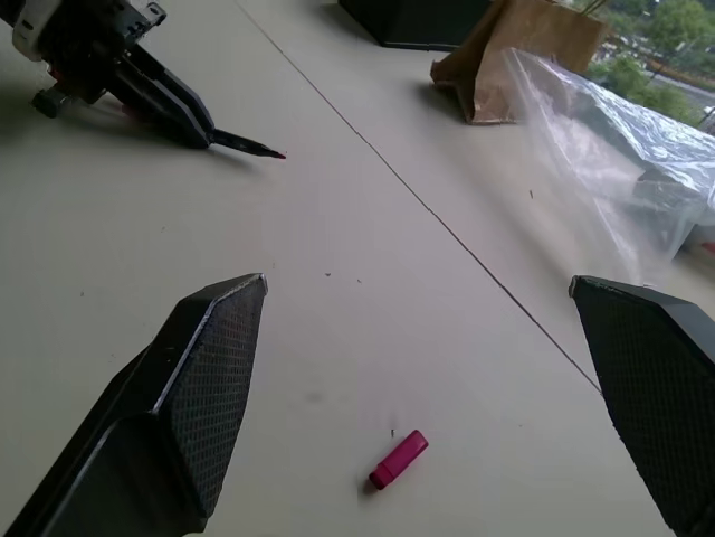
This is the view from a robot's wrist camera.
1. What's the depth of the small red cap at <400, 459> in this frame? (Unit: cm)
18.8 cm
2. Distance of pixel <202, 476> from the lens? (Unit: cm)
6.8 cm
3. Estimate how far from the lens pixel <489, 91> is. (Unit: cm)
46.1 cm
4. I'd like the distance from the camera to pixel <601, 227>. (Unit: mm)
368 mm
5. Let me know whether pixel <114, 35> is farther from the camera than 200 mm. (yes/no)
Yes
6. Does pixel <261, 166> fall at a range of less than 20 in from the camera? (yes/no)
Yes
